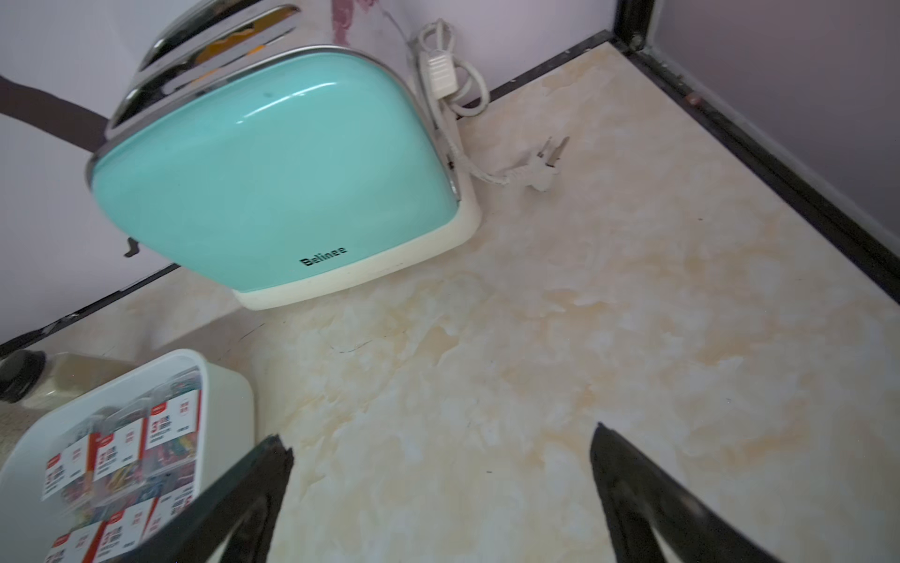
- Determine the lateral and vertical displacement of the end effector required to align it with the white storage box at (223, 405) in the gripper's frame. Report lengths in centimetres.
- left: 19.4 centimeters, down: 13.3 centimeters
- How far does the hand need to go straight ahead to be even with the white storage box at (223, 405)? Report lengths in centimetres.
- roughly 13.6 centimeters
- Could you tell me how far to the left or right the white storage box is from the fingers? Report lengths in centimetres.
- left: 19.4 centimeters
